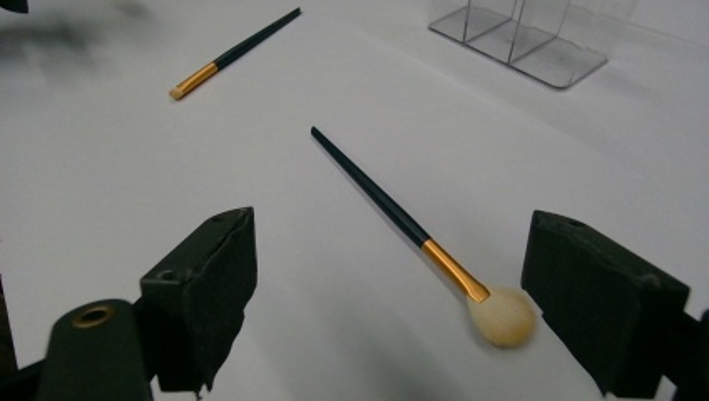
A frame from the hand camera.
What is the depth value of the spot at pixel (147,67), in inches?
Around 12.4in.
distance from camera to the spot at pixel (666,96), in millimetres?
222mm or so.
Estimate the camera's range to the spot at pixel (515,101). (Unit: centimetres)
Somewhere near 23.3cm.
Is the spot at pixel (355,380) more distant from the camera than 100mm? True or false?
true
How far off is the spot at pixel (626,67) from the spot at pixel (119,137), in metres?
About 0.355m apart.
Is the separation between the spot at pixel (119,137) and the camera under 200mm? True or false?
false
